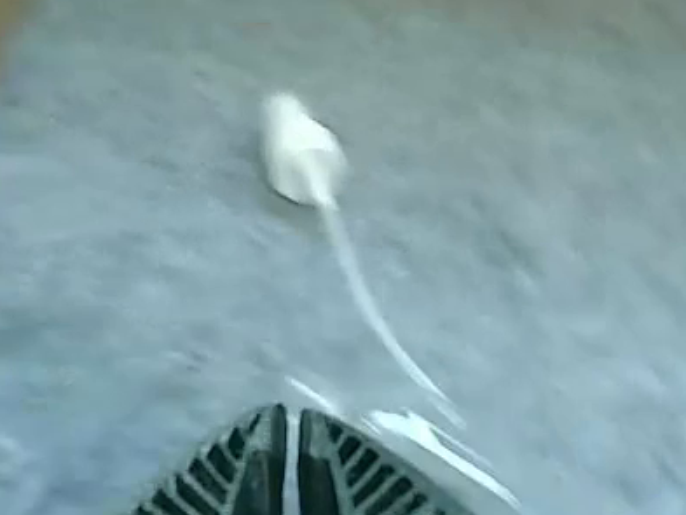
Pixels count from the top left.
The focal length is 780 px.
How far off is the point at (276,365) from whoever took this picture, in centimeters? 22.4cm.
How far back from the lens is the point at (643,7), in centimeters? 36.0cm.
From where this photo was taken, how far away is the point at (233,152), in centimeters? 28.3cm.
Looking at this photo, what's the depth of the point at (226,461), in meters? 0.111m.
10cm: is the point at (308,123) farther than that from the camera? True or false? True.
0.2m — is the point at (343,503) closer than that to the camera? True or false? True.
